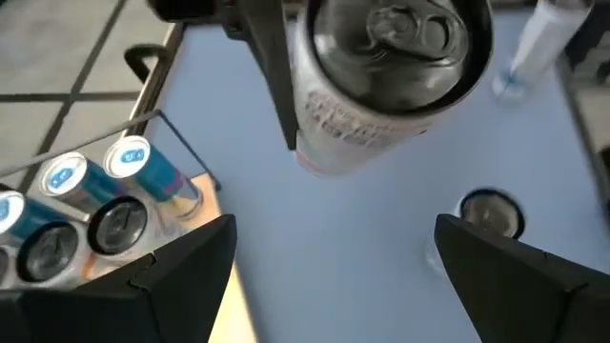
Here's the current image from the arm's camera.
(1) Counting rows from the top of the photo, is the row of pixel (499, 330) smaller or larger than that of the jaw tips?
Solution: The row number is larger for pixel (499, 330).
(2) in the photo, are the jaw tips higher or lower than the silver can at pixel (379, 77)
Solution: The jaw tips are lower in the photo.
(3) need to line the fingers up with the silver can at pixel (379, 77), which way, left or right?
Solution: Right, judging by the image.
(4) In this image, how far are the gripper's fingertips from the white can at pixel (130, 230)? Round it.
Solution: Approximately 23 cm.
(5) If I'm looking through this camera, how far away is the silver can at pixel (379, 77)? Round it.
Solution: Depth: 9 cm.
